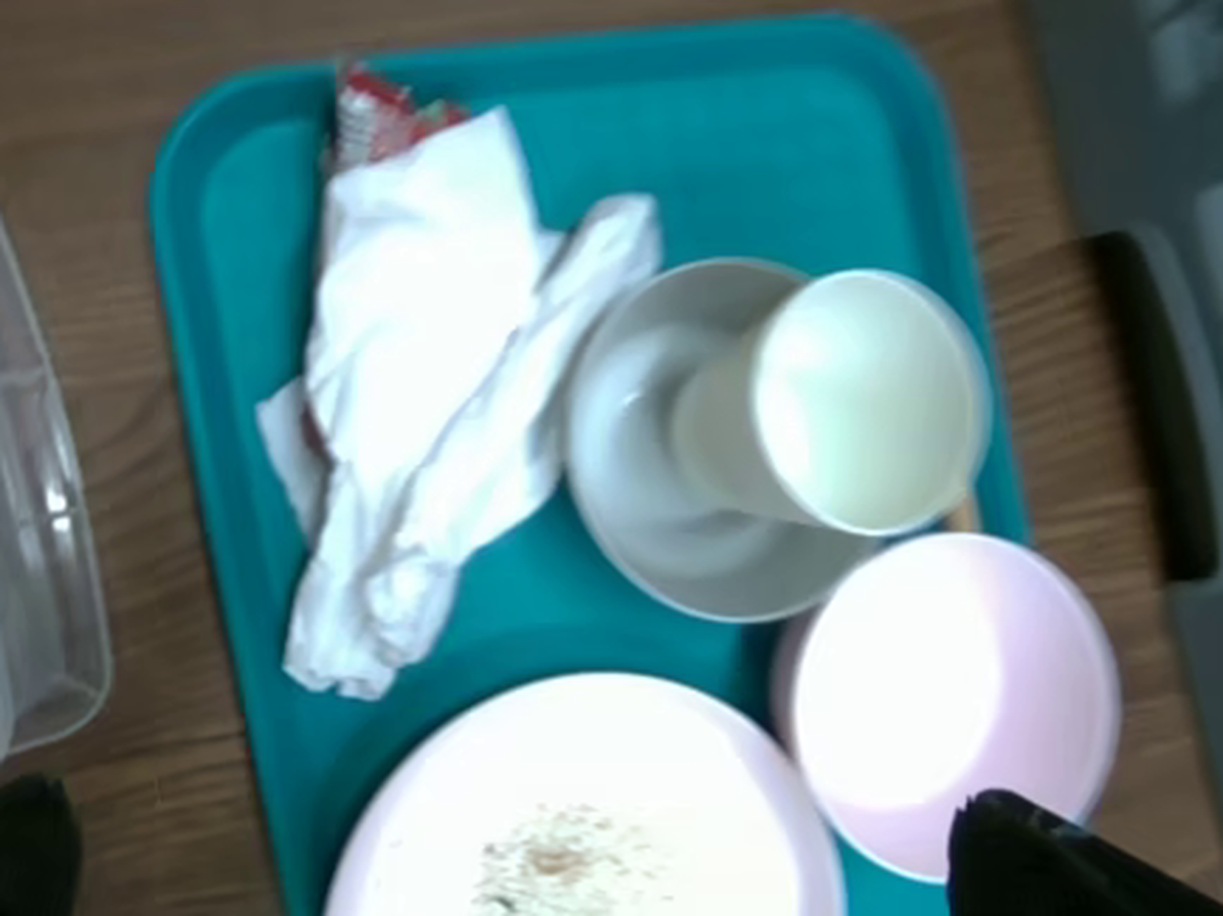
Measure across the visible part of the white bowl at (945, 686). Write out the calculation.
Real size ≈ 12.0 cm
Edge pixels: (801, 764), (1104, 634)
Apparent size = √((1104 - 801)² + (764 - 634)²) = 330 px
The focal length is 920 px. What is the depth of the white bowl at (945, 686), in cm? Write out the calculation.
Distance = focal length · real size / apparent size = 920 · 12.0 / 330 = 33.5 cm
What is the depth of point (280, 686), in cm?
30.9
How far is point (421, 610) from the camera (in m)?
0.293
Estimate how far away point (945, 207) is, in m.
0.359
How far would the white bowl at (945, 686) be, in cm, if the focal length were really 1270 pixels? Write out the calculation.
Distance = focal length · real size / apparent size = 1270 · 12.0 / 330 = 46.2 cm
